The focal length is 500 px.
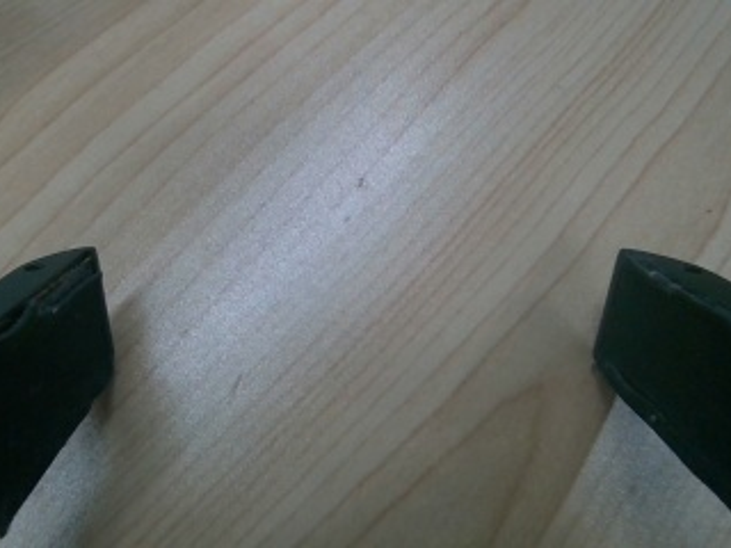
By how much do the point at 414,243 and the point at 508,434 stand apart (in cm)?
4.2

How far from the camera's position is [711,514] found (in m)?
0.094

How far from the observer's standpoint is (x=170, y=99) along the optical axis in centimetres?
11.3

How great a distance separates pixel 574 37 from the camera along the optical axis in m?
0.131

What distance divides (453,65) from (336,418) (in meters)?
0.089

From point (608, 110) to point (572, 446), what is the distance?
7.9cm

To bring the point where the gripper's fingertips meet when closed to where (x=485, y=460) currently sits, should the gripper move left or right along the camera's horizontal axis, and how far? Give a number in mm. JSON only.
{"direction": "right", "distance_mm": 22}

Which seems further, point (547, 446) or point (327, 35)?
point (327, 35)

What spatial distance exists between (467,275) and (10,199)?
0.326 ft

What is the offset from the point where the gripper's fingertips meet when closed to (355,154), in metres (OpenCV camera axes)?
(-0.002, -0.029, 0.001)

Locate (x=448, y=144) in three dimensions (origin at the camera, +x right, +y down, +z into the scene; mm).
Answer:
(19, -30, 116)

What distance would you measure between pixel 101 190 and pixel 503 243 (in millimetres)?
88

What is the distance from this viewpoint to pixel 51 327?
6.5 centimetres

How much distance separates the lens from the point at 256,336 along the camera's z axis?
0.096 meters

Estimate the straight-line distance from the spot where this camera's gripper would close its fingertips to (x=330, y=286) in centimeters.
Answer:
1.3

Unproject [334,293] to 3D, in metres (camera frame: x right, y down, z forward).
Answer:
(-0.006, 0.004, 0.101)

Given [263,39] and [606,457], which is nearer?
[606,457]

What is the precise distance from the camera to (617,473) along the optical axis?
0.309 feet

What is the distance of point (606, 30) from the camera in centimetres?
13.3

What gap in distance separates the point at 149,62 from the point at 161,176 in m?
0.033

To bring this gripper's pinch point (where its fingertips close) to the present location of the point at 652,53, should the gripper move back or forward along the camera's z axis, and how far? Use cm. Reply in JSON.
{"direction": "forward", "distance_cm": 2.0}

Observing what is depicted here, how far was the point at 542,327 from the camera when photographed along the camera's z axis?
0.337ft

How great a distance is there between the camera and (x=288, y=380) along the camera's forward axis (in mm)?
94

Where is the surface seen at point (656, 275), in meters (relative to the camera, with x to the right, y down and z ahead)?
(0.043, 0.000, 0.078)
